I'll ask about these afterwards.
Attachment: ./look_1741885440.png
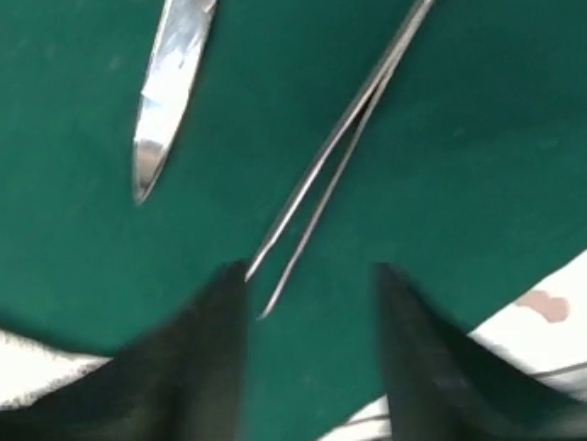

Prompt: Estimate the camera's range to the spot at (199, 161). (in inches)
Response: ~7.1 inches

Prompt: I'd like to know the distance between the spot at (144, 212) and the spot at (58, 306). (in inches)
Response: ~2.1 inches

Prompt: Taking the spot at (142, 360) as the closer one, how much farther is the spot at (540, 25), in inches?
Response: ~2.1 inches

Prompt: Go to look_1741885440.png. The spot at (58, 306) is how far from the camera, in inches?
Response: ~8.7 inches

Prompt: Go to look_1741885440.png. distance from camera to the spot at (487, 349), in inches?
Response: ~3.7 inches

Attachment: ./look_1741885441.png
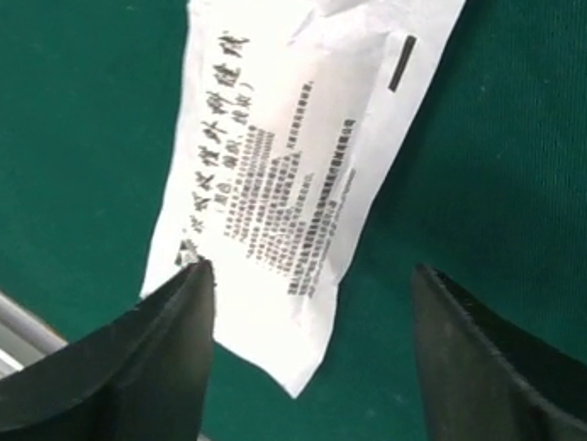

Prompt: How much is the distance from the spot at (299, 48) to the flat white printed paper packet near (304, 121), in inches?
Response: ~0.7 inches

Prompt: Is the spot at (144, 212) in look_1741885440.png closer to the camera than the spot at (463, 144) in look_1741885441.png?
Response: no

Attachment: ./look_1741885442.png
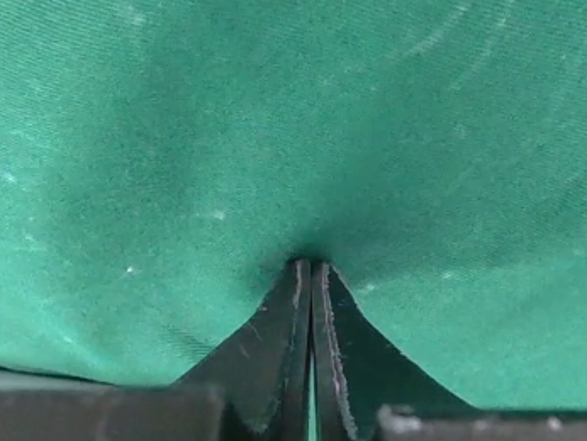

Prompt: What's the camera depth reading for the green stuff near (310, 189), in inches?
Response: ~5.0 inches

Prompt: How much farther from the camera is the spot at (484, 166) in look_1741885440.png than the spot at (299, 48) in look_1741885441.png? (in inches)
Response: 0.9 inches

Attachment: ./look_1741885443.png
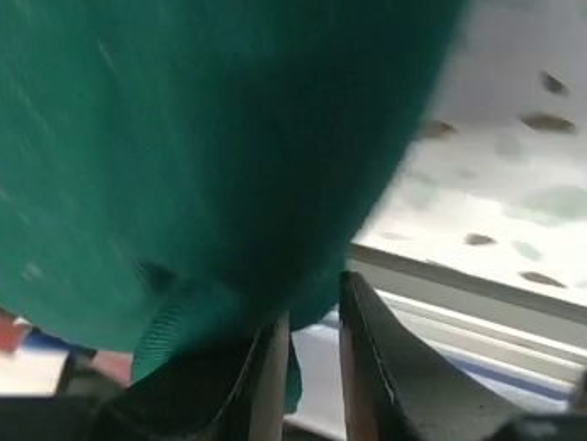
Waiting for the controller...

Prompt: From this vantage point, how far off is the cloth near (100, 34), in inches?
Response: ~4.4 inches

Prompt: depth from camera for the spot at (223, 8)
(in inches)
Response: ~3.9 inches

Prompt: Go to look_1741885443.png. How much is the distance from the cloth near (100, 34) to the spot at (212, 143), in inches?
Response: ~1.0 inches

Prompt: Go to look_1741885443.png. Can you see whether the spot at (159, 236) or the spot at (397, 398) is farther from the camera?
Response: the spot at (159, 236)

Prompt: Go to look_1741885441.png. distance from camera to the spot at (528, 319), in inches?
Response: ~6.4 inches

